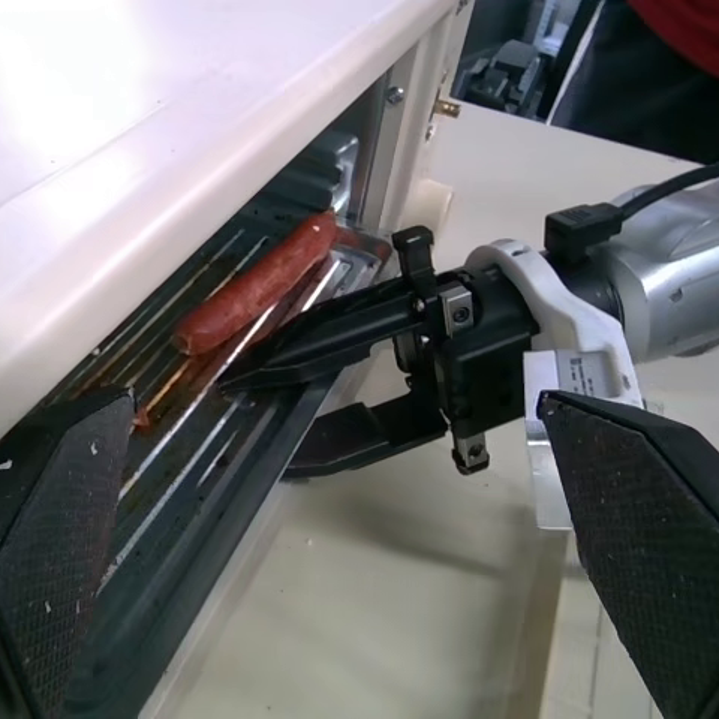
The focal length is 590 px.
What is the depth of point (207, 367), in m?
0.212
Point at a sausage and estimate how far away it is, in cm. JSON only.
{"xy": [240, 303], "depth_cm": 22.3}
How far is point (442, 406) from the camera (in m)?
0.204
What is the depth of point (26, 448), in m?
0.077
